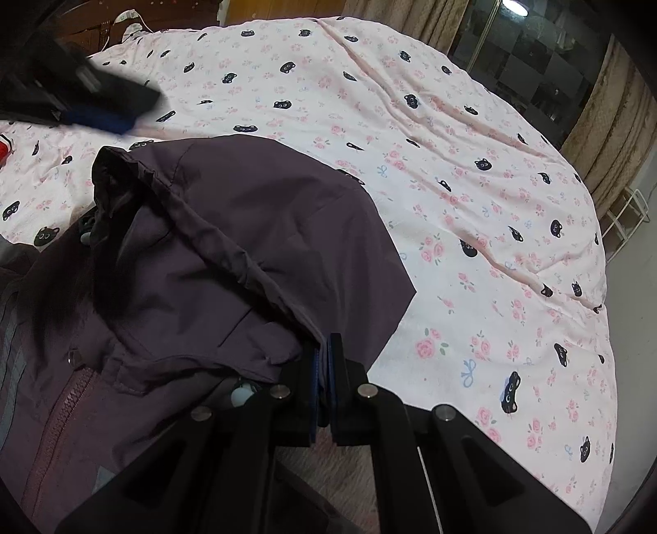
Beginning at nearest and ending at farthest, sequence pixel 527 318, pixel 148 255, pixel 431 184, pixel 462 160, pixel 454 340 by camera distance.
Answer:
pixel 148 255
pixel 454 340
pixel 527 318
pixel 431 184
pixel 462 160

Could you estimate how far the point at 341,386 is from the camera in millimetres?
77

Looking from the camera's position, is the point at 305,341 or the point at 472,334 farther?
the point at 472,334

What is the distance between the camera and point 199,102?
33.6cm

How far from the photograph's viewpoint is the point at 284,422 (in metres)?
0.064

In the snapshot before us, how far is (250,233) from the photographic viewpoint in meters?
0.120

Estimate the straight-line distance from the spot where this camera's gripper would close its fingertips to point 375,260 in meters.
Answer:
0.052

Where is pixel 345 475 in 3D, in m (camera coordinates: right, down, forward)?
(0.011, 0.092, 0.090)

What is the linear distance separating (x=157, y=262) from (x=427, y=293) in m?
0.171

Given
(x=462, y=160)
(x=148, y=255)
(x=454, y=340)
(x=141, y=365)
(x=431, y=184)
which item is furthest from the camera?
(x=462, y=160)

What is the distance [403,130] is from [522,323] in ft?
1.210

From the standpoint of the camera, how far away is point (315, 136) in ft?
0.900

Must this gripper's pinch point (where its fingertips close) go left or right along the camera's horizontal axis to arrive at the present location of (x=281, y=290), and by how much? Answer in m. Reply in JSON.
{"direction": "left", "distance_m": 0.020}

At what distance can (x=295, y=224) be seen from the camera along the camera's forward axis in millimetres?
123

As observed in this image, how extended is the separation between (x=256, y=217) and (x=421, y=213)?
17.2cm

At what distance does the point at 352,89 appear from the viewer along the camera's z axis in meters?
0.374

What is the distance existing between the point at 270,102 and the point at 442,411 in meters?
0.482

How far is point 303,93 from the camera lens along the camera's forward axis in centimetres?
38.7

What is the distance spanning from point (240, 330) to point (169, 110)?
392 mm

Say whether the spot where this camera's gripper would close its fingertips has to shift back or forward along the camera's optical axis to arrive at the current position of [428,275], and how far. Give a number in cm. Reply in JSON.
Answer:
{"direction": "forward", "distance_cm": 5.3}

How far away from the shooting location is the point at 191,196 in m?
0.117

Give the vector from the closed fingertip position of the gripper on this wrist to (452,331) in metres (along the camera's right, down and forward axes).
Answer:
(0.088, 0.000, 0.024)

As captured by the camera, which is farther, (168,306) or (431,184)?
(431,184)

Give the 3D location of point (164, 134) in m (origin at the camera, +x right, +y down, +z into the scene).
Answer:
(-0.176, -0.159, 0.210)

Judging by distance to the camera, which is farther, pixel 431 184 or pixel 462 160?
pixel 462 160

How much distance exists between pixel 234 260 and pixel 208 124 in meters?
0.244

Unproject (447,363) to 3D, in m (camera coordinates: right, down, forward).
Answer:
(0.077, 0.053, 0.135)
